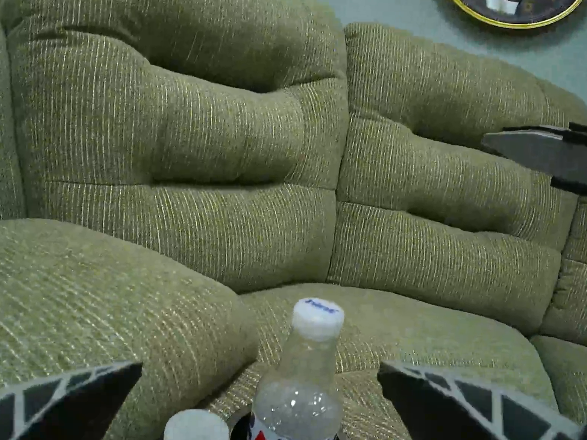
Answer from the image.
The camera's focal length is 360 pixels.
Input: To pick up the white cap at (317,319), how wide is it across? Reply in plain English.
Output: To fit around the white cap at (317,319), the fingers should spread 3.3 centimetres.
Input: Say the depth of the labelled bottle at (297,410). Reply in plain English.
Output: The range from the camera to the labelled bottle at (297,410) is 24.7 centimetres.
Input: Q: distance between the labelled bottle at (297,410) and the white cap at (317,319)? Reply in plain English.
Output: Taking depth into account, the labelled bottle at (297,410) and the white cap at (317,319) are 6.6 centimetres apart.
